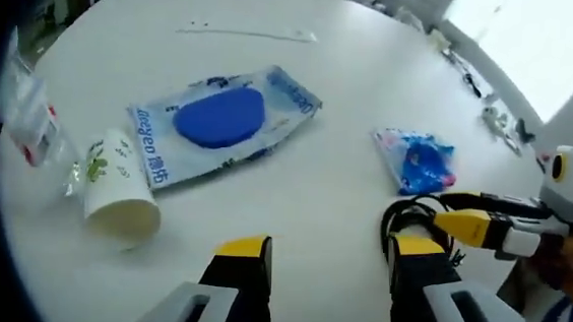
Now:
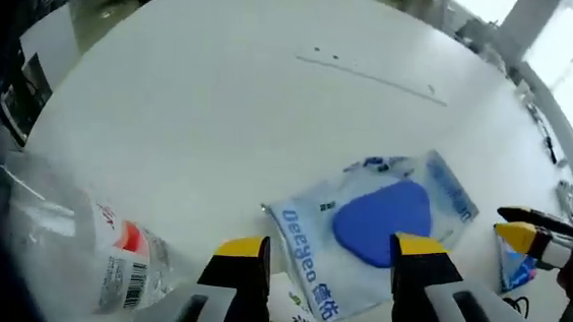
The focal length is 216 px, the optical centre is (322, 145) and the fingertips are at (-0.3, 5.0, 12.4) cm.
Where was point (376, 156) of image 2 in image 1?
[218, 77]
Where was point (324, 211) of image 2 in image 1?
[169, 112]
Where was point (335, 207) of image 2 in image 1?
[178, 109]
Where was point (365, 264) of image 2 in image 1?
[199, 147]
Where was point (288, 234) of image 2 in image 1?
[137, 120]
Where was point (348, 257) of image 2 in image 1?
[185, 142]
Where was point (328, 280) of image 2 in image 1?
[164, 155]
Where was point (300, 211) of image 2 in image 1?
[151, 113]
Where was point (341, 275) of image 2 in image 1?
[176, 153]
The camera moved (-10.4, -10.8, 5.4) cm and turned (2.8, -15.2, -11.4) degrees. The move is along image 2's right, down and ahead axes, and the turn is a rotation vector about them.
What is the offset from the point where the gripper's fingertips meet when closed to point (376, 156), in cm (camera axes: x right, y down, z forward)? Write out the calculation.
In image 1: (218, 77)
Lens distortion: too large to triangulate
Depth: about 22.6 cm
Right of the camera = (x - centre x) * depth / focal length = (376 - 322) * 22.6 / 216 = 5.7 cm
Down from the camera = (y - centre y) * depth / focal length = (156 - 145) * 22.6 / 216 = 1.2 cm
Offset = (right, down, depth) - fingertips = (5.7, 1.2, 22.6) - (-0.3, 5.0, 12.4) = (6.0, -3.8, 10.2) cm
Would the fingertips close on that exact spot? no
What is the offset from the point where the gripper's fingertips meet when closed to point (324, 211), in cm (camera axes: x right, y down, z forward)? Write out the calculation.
In image 1: (169, 112)
Lens distortion: too large to triangulate
Depth: about 17.2 cm
Right of the camera: about 0.1 cm
Down from the camera: about 5.4 cm
Offset = (right, down, depth) - fingertips = (0.1, 5.4, 17.2) - (-0.3, 5.0, 12.4) = (0.4, 0.4, 4.8) cm
Would the fingertips close on that exact spot? no
